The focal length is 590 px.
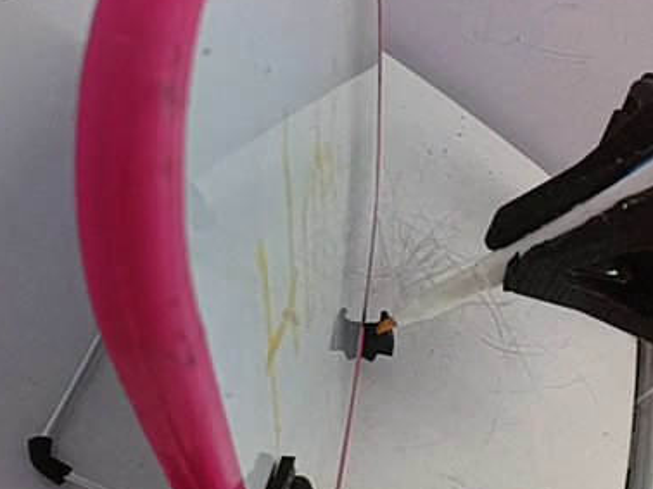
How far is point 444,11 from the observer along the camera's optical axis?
72.5 centimetres

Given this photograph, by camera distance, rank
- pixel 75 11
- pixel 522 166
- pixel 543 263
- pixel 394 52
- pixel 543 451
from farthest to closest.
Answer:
pixel 394 52 > pixel 522 166 > pixel 75 11 > pixel 543 451 > pixel 543 263

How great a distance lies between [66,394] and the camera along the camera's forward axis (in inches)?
10.78

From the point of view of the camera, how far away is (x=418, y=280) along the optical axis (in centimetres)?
46.9

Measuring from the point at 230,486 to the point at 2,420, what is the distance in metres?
0.238

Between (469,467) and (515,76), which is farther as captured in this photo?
(515,76)

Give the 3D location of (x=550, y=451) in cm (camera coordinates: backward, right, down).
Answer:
(-41.0, 17.2, 15.7)

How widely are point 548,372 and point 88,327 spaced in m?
0.365

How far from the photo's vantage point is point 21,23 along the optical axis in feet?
1.468

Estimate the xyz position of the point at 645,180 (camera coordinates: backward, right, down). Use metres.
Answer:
(-0.164, 0.099, -0.018)

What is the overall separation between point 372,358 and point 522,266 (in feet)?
0.777

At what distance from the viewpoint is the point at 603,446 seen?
1.448 ft

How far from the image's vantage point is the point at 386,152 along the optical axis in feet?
1.897

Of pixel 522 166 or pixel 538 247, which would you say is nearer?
pixel 538 247

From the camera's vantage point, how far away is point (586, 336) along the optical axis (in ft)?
1.744

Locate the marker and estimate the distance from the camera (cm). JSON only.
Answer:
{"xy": [619, 189], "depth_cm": 16.6}

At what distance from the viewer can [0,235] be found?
311 millimetres

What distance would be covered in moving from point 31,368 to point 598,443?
0.427 m
